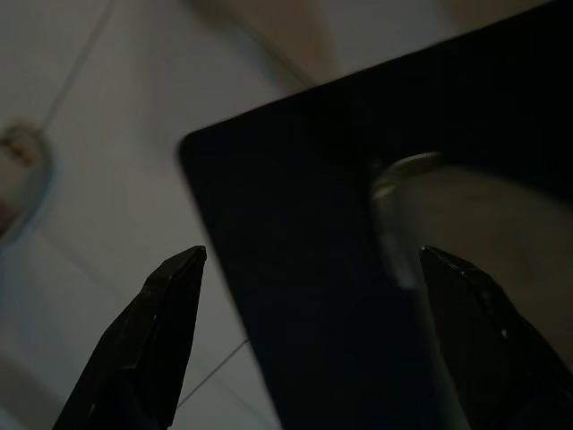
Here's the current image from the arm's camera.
- does the spot at (241,26) sit closer to the lens than the spot at (460,310) does
Answer yes or no.
- no
- depth of the spot at (322,70)
- 22.3in
- The spot at (74,257) and the spot at (107,35): which of them is farther from the lens?
- the spot at (74,257)
- Work out how far the spot at (469,286) is from the camera's viewpoint.
- 3.3in
- The spot at (158,315) is how far from the camera?
- 2.9in
